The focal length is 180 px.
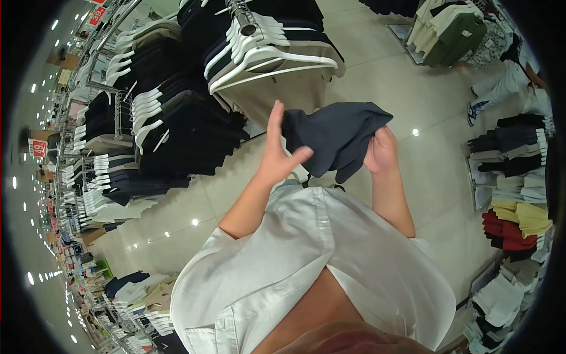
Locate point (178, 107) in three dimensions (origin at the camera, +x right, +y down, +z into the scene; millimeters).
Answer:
(-407, -275, 575)

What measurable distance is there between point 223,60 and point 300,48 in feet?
0.84

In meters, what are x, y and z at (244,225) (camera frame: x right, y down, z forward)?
(-0.084, 0.100, 0.371)

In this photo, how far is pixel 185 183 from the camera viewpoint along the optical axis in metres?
1.23

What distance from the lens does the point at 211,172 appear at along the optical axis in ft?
3.89

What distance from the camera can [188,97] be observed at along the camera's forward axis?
1.953ft

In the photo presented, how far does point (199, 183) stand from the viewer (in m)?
1.66

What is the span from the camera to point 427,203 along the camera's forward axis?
1.04 meters

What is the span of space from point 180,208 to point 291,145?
200.6 centimetres

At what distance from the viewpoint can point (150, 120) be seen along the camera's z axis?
54.8 centimetres

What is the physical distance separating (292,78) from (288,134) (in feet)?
1.08

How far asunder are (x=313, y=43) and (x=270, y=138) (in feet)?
1.26

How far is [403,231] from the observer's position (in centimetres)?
32.7

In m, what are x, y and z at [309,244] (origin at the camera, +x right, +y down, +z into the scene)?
(0.040, 0.105, 0.276)

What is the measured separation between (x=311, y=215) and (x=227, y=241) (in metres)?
0.18

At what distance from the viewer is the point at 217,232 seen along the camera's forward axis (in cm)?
36.1

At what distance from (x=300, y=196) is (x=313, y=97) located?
1.877 ft

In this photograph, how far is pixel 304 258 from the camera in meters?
0.24
